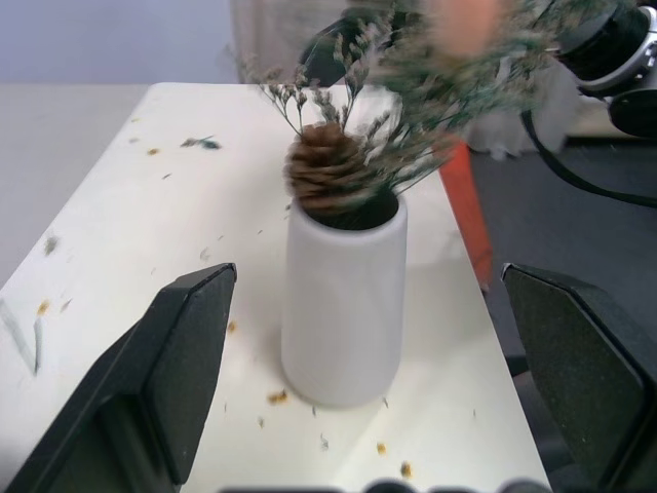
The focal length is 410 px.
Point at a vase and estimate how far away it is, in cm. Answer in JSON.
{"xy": [343, 310], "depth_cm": 19.6}
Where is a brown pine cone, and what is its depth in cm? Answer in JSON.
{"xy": [330, 177], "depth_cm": 16.6}
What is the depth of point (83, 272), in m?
0.33
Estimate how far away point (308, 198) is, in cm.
17.4
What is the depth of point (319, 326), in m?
0.20
